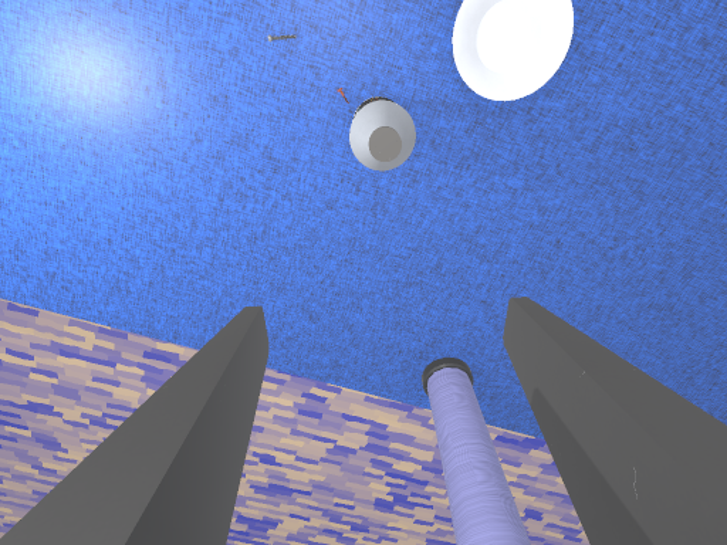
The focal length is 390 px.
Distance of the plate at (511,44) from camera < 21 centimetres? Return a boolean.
False

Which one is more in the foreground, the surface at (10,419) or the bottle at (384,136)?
bottle at (384,136)

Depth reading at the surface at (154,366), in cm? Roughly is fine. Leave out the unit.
153

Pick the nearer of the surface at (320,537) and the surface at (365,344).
surface at (365,344)

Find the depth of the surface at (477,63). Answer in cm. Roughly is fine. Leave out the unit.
48

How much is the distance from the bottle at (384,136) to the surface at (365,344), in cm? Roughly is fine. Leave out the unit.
41

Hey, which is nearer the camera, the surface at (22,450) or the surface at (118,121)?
surface at (118,121)

